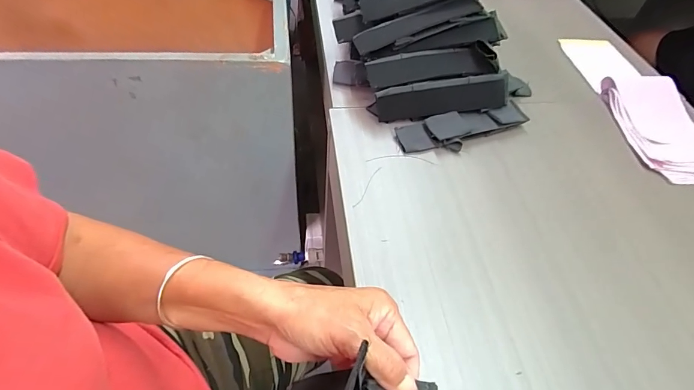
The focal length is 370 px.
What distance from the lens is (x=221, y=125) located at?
27.11 inches

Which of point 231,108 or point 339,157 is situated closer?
point 339,157

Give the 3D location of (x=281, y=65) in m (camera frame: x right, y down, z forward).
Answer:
(-0.109, -0.217, 0.622)

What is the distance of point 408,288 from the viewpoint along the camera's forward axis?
384 mm

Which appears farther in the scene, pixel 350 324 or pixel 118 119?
pixel 118 119

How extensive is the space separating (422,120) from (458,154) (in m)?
0.07

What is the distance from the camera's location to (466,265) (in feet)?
1.33

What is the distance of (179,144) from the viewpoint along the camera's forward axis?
711mm

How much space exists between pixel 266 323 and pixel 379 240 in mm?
193

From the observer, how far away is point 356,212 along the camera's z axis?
43.7 cm

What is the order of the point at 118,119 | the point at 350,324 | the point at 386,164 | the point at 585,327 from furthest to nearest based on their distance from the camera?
the point at 118,119 > the point at 386,164 > the point at 585,327 > the point at 350,324

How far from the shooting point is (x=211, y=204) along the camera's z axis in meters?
0.79

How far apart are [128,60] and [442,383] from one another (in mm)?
634

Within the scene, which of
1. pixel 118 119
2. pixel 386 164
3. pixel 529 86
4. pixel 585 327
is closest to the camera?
pixel 585 327

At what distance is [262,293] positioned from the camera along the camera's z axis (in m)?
0.25

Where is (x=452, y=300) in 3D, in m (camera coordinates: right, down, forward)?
(0.109, 0.109, 0.381)

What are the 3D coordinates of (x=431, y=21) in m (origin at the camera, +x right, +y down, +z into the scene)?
(0.119, -0.243, 0.521)

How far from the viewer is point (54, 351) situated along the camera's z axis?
18.4 cm

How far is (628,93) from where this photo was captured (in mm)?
582

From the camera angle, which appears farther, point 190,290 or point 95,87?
point 95,87

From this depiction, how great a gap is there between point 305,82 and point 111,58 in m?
1.08

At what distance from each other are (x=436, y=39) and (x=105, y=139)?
602 mm

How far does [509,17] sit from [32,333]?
871mm
